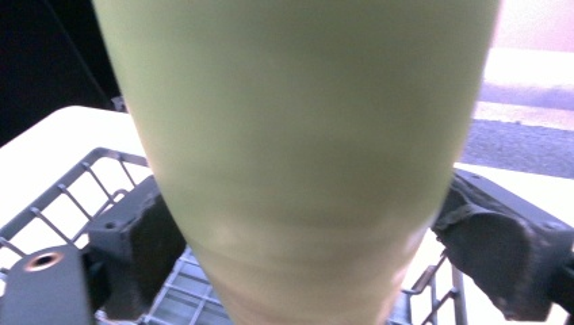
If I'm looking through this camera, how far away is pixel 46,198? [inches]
about 7.0 inches
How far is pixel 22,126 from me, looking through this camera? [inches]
about 37.4 inches
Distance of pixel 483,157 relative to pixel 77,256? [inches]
about 58.4 inches
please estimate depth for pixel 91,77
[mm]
about 1165 millimetres
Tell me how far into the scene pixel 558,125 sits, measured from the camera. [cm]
about 136.5 centimetres
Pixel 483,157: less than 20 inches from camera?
no
